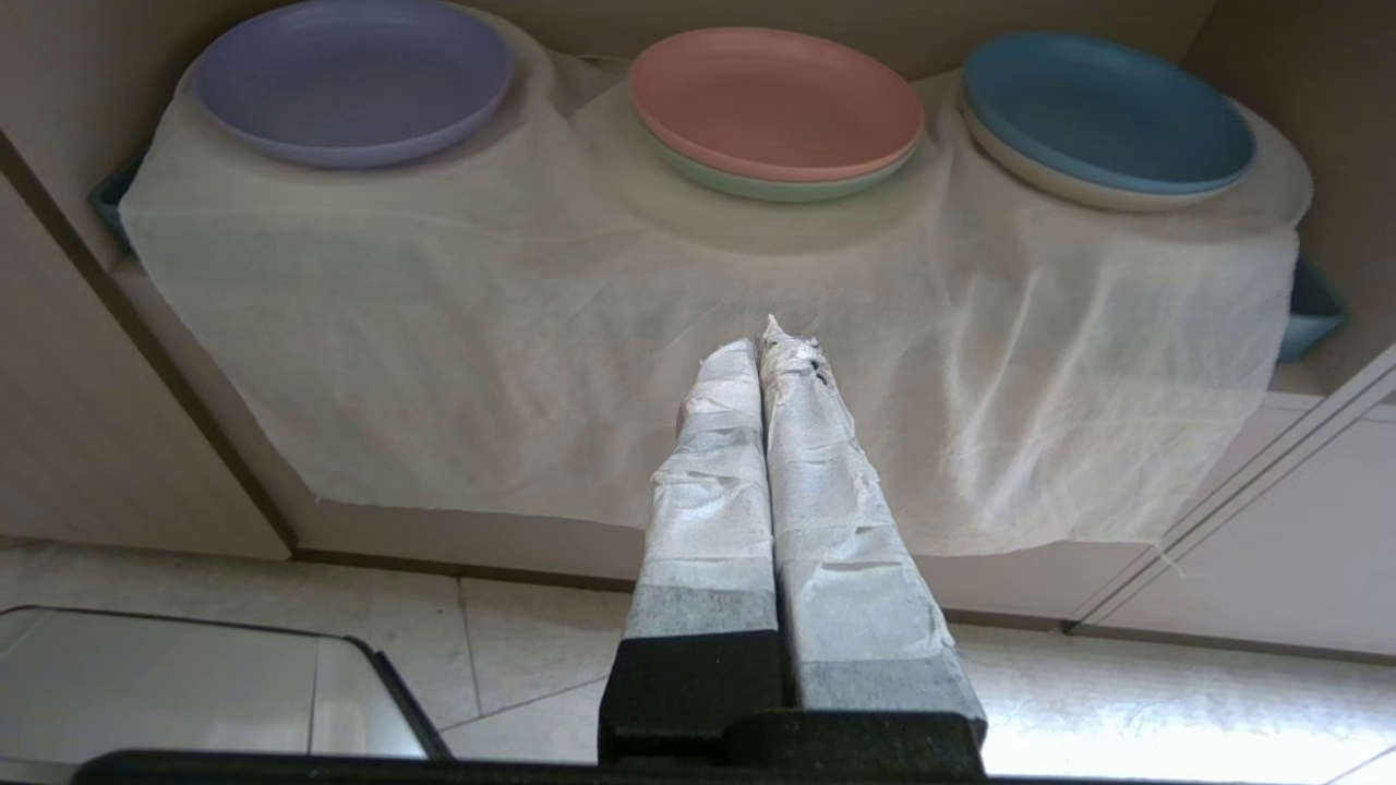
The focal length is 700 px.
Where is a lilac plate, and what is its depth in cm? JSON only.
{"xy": [353, 77], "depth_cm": 49.6}
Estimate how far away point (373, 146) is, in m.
0.413
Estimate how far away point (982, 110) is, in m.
0.461
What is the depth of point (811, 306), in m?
0.402
